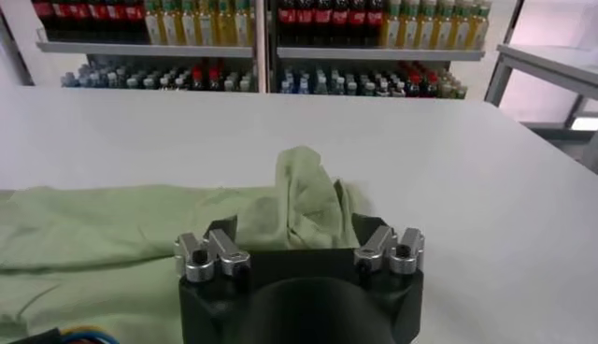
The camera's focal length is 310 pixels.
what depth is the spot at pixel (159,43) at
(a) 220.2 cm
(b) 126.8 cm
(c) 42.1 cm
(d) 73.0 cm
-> (b)
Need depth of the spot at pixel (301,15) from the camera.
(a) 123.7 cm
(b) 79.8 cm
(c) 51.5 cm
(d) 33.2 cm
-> (a)
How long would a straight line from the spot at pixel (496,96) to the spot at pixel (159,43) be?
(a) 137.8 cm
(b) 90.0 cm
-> (a)
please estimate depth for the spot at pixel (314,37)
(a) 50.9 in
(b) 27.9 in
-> (a)
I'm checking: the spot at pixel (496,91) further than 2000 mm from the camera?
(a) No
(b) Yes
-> (a)
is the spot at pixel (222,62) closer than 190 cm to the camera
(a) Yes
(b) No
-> (a)
